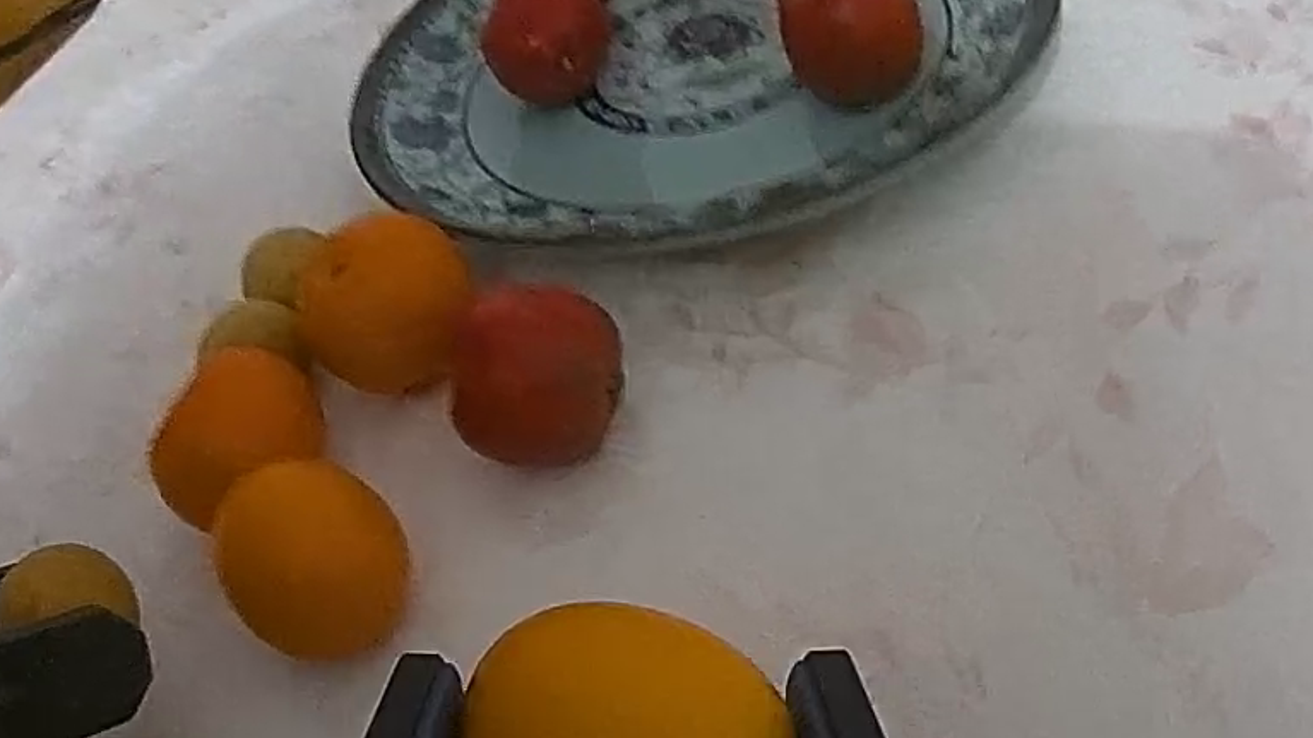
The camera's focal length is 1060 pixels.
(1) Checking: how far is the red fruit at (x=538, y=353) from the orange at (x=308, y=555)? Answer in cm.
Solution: 4.9
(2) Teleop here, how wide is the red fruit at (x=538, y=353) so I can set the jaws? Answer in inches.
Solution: 1.1
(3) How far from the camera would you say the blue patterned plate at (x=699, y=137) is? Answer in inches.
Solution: 9.0
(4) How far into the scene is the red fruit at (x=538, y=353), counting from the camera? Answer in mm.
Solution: 171
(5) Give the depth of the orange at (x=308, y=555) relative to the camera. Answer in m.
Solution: 0.157
